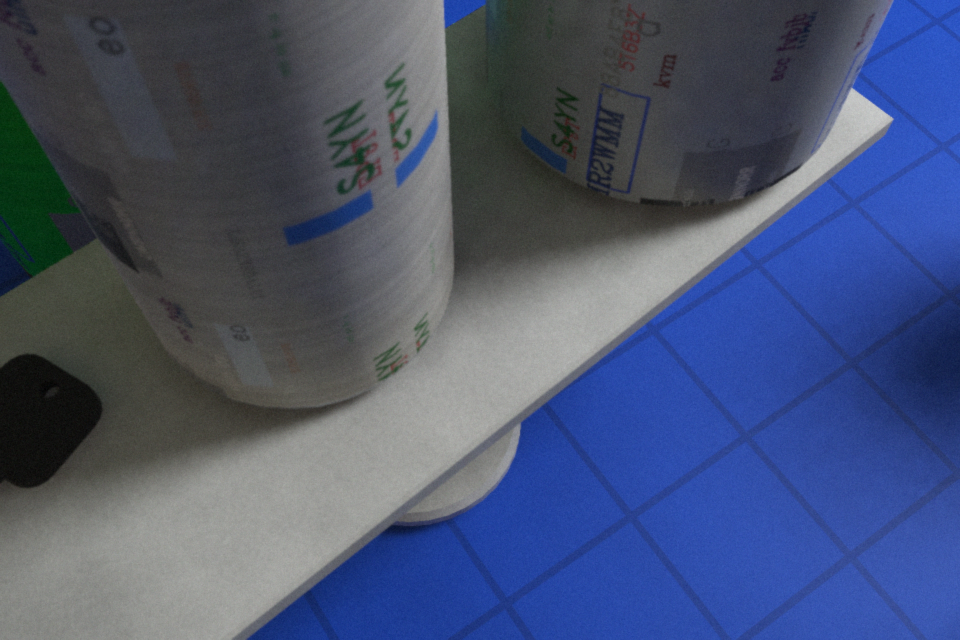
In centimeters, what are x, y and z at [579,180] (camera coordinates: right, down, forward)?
(2.2, -3.1, 22.1)

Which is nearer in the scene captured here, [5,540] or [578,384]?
[5,540]

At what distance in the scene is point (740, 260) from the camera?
332mm

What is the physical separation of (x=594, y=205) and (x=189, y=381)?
9.8 cm

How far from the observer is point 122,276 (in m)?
0.173

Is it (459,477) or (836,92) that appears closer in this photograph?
(836,92)

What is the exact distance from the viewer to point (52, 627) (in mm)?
180

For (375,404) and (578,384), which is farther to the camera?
(578,384)

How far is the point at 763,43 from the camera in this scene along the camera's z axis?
176 mm

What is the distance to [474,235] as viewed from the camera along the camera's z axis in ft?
0.730

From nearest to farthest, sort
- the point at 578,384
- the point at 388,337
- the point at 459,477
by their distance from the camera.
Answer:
1. the point at 388,337
2. the point at 459,477
3. the point at 578,384

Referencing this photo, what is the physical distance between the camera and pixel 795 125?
203 millimetres

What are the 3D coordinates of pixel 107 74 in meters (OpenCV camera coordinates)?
(-0.043, -0.029, 0.114)

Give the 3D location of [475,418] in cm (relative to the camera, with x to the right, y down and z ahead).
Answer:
(-0.1, 2.0, 20.1)

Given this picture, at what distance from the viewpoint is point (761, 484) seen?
0.294 m

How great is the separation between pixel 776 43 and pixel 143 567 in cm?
15.2

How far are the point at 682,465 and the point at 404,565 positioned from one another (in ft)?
0.289

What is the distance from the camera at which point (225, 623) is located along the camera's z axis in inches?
7.12

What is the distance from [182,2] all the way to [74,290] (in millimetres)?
127

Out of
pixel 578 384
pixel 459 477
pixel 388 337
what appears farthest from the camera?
pixel 578 384

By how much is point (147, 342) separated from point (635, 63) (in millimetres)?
116

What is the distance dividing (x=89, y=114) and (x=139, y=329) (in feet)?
0.315

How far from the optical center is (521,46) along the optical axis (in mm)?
203
